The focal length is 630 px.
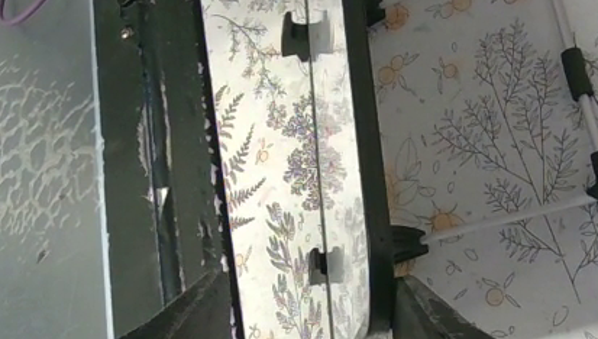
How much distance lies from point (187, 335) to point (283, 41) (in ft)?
1.180

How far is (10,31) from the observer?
0.710 m

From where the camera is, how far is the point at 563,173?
1.024 feet

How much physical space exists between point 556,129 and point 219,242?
0.233m

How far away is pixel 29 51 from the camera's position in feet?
2.201

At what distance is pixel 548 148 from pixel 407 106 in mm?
89

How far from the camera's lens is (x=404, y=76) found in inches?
15.09

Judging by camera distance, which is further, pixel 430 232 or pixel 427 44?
pixel 427 44

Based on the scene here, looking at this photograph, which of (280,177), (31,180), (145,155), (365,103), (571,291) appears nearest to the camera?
(365,103)

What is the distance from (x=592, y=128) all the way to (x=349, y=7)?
0.194 m

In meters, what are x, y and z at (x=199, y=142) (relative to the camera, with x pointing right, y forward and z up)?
(-0.075, 0.476, 0.020)

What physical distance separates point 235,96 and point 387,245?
0.338m

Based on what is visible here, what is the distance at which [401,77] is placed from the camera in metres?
0.385

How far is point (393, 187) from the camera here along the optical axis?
0.368m

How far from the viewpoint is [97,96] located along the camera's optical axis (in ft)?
1.874

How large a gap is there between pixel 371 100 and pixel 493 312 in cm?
20.3

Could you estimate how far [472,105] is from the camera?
352 mm

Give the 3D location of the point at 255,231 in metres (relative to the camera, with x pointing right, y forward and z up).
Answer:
(-0.029, 0.423, -0.042)

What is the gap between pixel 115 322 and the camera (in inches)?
18.95

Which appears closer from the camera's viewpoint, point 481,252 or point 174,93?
point 481,252

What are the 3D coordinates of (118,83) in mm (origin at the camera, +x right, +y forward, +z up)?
(-157, 557, 74)

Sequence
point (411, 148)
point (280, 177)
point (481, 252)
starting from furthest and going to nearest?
point (280, 177), point (411, 148), point (481, 252)

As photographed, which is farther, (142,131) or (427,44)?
(142,131)
